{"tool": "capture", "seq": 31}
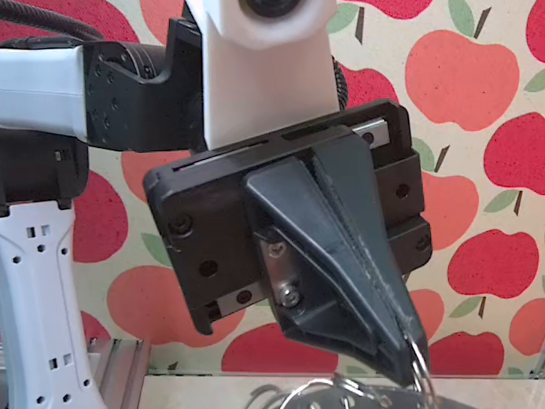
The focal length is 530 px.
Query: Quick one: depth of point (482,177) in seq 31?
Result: The range from the camera to point (482,177) in seq 31 is 80.9 cm.
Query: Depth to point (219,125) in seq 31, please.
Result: The distance from the camera to point (219,125) in seq 31 is 20.5 cm.
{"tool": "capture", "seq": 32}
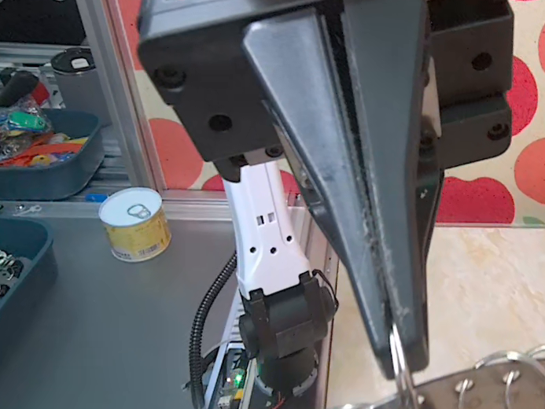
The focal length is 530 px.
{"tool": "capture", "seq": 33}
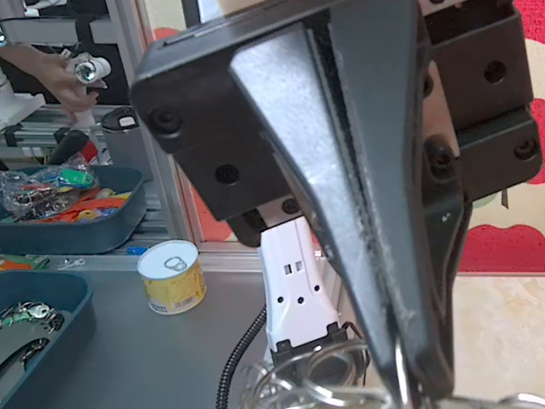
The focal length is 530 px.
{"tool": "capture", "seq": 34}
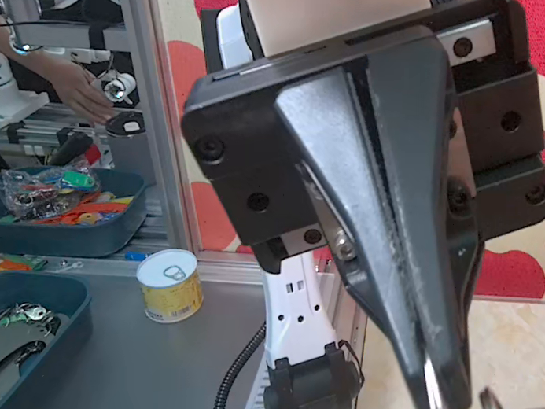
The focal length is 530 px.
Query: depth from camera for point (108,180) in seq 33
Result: In camera coordinates, point (108,180) in seq 33 has a depth of 104.1 cm.
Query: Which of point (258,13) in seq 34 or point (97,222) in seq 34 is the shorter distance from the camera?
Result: From the camera's viewpoint, the closer of point (258,13) in seq 34 and point (97,222) in seq 34 is point (258,13) in seq 34.
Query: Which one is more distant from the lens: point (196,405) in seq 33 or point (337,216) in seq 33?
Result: Out of point (196,405) in seq 33 and point (337,216) in seq 33, the one further from the camera is point (196,405) in seq 33.
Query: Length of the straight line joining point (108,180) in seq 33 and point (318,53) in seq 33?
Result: Point (318,53) in seq 33 lies at a distance from point (108,180) in seq 33 of about 96.0 cm.
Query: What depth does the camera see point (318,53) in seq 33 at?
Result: Point (318,53) in seq 33 lies at roughly 12.0 cm from the camera.
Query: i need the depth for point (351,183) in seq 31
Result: Point (351,183) in seq 31 has a depth from the camera of 18.0 cm.
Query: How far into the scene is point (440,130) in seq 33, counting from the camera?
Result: The depth at point (440,130) in seq 33 is 13.1 cm.
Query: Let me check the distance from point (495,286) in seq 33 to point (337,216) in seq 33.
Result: The 3D distance between point (495,286) in seq 33 and point (337,216) in seq 33 comes to 71.8 cm.
